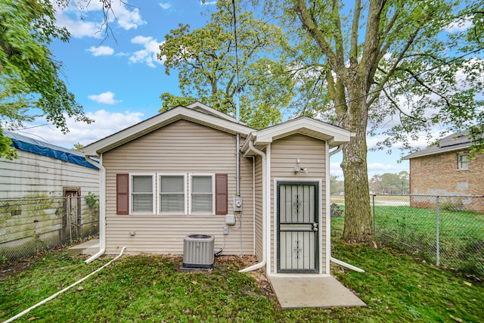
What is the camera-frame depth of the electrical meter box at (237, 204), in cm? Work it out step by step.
Edge pixels: (237, 195), (237, 212)
Physical size across the line of sight ≈ 40.0 cm
Size in the image = 212 - 195 = 17 px
Focal length ≈ 220 px
Distance = focal length × physical size / size in the image = 220 × 40.0 / 17 = 517.6 cm
